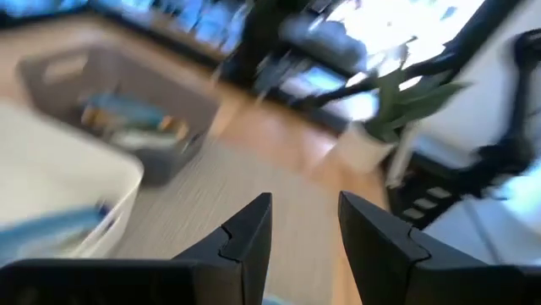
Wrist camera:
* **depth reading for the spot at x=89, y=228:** 26.2 cm
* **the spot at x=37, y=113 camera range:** 34.2 cm
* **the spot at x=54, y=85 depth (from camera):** 34.2 cm
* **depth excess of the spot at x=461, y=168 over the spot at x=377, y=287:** 64.3 cm
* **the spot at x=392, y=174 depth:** 57.0 cm
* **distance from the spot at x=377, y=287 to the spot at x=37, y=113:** 43.1 cm
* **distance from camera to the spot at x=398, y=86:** 45.7 cm
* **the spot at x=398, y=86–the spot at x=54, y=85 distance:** 50.1 cm
